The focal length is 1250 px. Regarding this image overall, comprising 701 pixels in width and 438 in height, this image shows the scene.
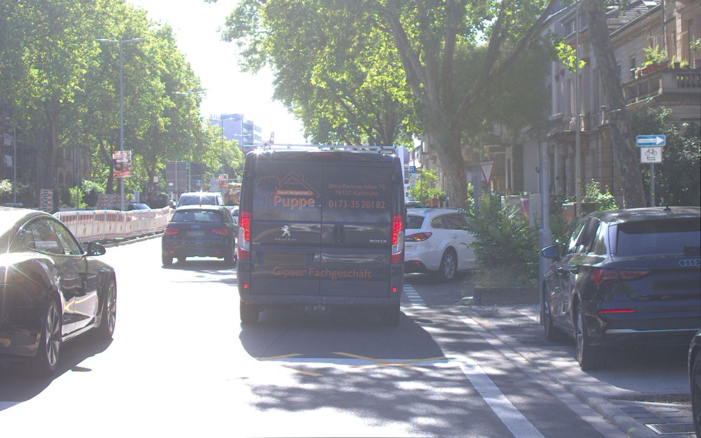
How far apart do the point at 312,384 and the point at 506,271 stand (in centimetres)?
997

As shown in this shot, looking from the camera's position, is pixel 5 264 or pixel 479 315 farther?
pixel 479 315

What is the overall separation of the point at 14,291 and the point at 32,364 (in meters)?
0.63

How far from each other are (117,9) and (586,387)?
70.7 m

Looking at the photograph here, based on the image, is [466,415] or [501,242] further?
[501,242]

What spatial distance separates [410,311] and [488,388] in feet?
25.1

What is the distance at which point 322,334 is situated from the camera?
14.7 metres

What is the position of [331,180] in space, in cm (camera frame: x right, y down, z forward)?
(-20, -40, 1466)

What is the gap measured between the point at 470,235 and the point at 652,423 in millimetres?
16593

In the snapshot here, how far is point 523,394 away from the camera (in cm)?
1005

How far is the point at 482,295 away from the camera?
20227 mm

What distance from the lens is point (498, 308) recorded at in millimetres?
18682

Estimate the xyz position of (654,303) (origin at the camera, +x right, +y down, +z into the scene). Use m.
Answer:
(2.57, 0.74, 10.51)

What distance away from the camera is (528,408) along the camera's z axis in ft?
30.4

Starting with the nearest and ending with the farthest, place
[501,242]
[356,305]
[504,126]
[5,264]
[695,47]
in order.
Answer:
1. [5,264]
2. [356,305]
3. [501,242]
4. [504,126]
5. [695,47]

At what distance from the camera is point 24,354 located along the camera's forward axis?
9.31m

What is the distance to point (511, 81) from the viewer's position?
39030 mm

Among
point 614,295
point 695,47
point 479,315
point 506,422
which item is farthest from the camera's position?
point 695,47

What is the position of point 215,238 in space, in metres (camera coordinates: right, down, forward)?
(-3.04, 0.53, 28.64)

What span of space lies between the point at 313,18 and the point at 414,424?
1336 inches

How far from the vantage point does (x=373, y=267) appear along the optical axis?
1462cm

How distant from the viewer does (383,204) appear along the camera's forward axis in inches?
579

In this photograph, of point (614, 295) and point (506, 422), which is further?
point (614, 295)
